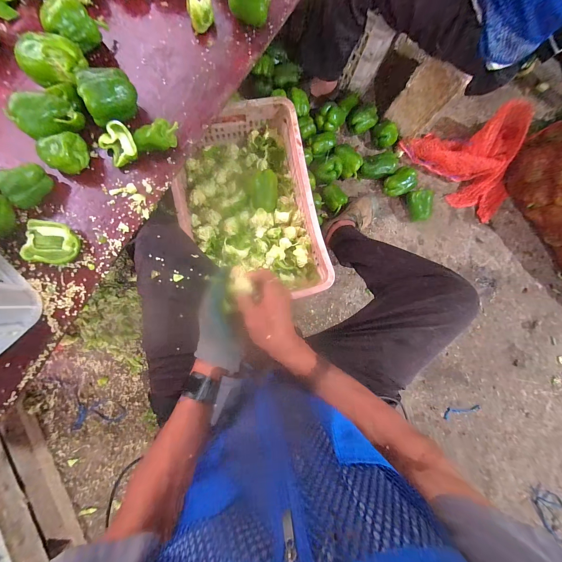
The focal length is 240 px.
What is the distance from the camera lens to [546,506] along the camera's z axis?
90.7cm

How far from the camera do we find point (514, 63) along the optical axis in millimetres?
640

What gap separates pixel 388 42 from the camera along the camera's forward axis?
2.553 feet

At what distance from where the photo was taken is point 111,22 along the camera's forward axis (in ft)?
1.774

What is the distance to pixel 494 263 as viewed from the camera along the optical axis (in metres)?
0.981

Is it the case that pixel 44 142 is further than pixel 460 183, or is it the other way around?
pixel 460 183

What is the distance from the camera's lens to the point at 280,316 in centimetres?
39.1

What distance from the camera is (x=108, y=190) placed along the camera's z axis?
50.4 cm

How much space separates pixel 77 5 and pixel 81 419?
1.042 meters

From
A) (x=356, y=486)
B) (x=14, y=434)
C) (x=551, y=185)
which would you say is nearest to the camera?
(x=356, y=486)

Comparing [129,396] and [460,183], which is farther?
[460,183]

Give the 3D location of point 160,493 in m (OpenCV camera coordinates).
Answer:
(-0.150, 0.264, 0.304)

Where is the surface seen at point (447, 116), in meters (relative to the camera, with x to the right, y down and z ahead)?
(0.703, -0.696, 1.037)

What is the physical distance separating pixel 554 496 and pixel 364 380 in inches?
44.53

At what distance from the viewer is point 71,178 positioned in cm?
50.8

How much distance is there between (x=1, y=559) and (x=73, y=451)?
227 millimetres

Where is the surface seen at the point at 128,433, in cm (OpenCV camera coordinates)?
(-49.5, 49.5, 79.2)

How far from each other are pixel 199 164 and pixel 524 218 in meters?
1.277

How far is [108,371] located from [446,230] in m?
1.316

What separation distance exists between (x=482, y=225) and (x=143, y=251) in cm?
123.9

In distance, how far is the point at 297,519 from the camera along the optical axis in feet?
0.673

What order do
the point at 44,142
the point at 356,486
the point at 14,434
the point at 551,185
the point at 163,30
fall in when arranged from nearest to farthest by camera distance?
the point at 356,486 → the point at 44,142 → the point at 163,30 → the point at 14,434 → the point at 551,185
